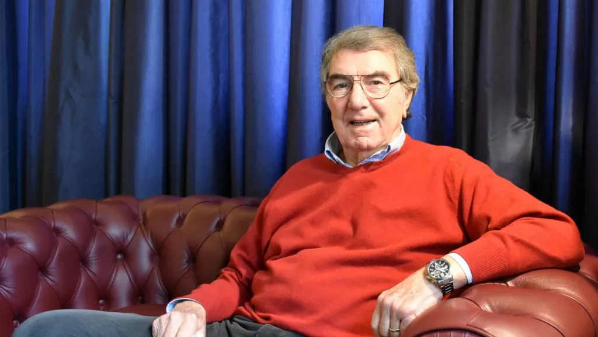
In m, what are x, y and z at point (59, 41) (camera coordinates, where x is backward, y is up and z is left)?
(-2.43, 0.54, 1.02)

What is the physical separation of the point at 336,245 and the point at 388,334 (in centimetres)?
37

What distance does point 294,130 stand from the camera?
6.73 ft

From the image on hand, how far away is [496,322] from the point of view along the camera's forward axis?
941 mm

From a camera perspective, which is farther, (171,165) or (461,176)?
(171,165)

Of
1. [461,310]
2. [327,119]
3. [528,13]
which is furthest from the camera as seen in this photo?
[327,119]

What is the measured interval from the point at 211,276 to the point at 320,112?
26.8 inches

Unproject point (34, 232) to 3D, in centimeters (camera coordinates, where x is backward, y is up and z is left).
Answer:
(-179, -20, 82)

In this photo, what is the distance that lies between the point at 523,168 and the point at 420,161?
1.35ft

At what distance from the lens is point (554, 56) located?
5.72 feet

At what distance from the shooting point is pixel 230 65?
220 centimetres

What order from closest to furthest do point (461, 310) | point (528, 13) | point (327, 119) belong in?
point (461, 310)
point (528, 13)
point (327, 119)

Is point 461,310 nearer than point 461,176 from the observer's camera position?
Yes

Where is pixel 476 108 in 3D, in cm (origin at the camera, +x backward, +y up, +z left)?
(-178, 19, -55)

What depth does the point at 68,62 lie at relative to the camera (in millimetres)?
2438

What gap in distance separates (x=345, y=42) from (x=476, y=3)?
499 millimetres

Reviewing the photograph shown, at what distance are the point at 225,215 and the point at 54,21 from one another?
121cm

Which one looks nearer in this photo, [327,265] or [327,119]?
[327,265]

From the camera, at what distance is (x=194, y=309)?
1.45m

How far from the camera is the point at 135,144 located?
234 cm

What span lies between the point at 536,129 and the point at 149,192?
1.50m

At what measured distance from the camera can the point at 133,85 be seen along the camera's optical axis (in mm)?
2324

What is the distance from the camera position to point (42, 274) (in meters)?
1.80
